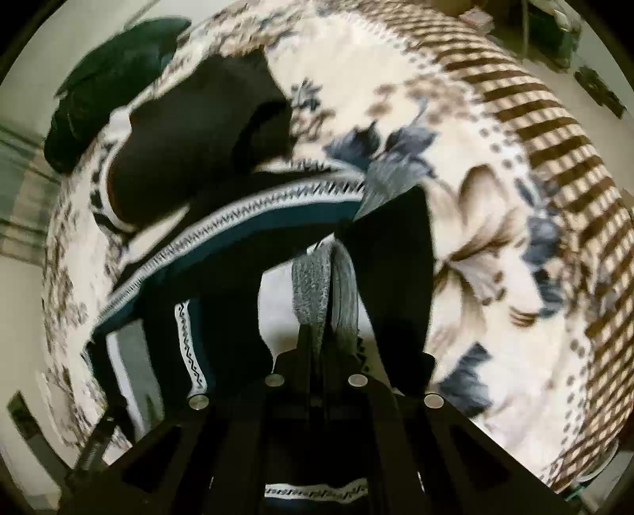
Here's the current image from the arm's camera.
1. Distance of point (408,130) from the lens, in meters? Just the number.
0.204
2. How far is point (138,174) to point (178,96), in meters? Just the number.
0.136
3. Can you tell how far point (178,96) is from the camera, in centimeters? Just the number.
25.1
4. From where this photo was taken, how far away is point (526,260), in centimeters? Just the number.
15.5
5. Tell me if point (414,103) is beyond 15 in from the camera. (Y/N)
N.
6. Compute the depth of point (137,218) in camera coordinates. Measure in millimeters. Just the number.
283
